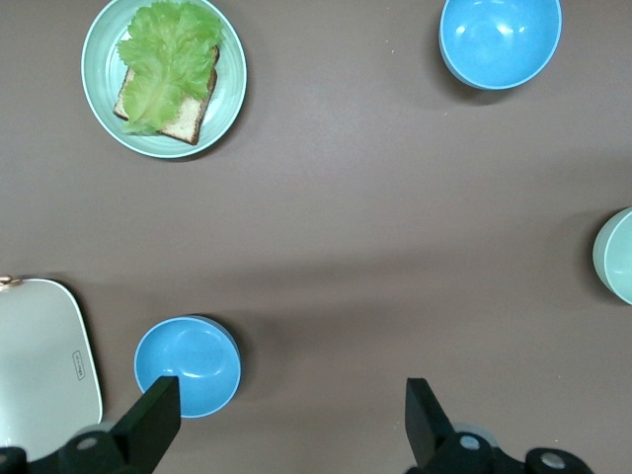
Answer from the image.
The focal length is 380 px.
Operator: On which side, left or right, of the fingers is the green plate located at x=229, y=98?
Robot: Left!
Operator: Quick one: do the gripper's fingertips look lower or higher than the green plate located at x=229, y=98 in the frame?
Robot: Lower
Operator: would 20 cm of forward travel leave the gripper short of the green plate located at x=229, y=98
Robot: Yes
